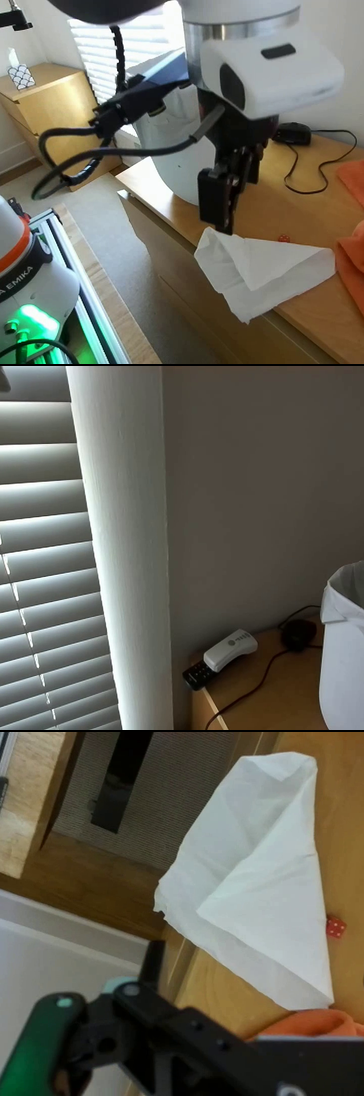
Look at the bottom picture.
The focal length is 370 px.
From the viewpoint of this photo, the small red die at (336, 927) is 33.5 cm away.
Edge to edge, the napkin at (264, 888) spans 14.4 cm.
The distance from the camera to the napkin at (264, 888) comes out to 31.6 cm.
